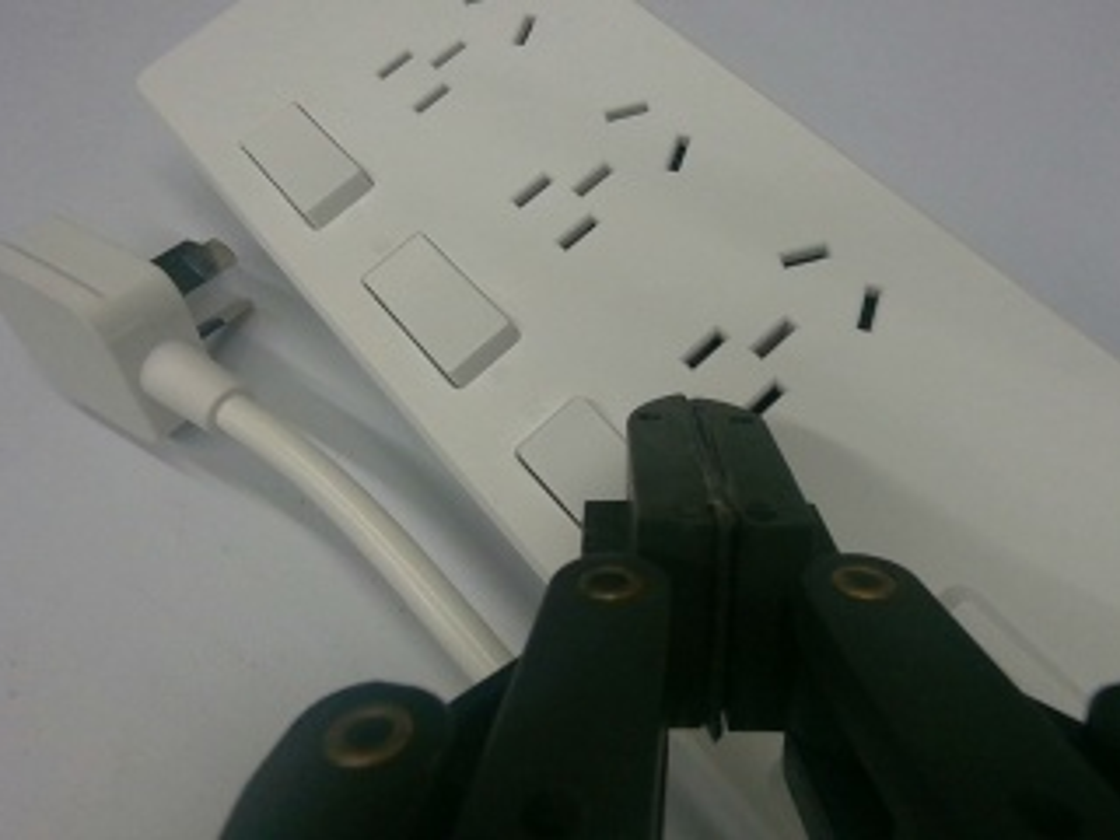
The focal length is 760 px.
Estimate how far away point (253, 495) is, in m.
0.150
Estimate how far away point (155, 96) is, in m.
0.158
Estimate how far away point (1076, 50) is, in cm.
16.1
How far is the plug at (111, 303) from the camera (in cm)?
12.9
